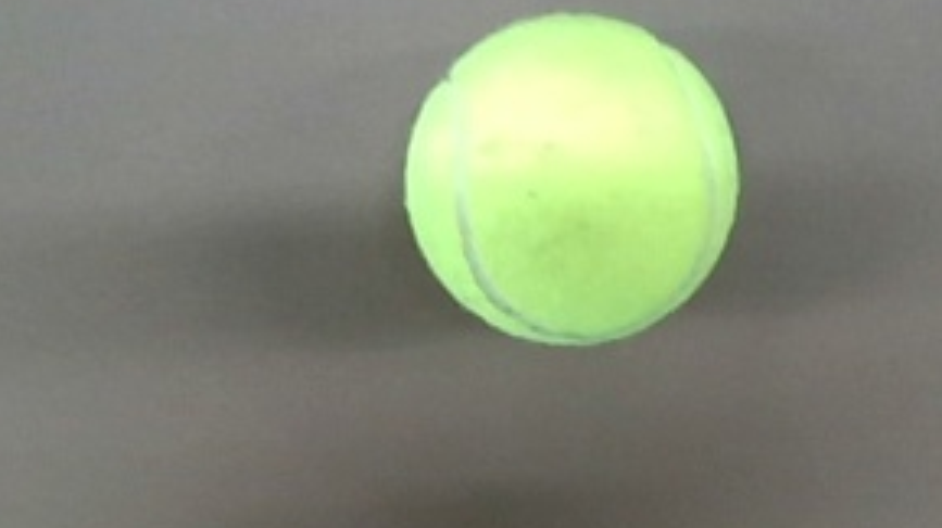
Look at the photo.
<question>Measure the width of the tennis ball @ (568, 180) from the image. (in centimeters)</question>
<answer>6.3 centimeters</answer>
